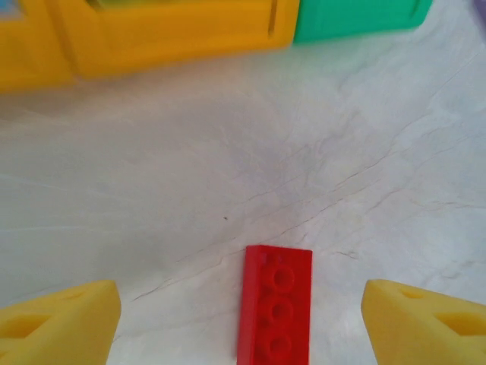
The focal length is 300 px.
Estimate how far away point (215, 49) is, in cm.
16.0
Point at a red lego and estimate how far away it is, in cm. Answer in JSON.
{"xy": [276, 296], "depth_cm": 15.1}
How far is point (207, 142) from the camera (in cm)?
17.8
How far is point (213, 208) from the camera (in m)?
0.171
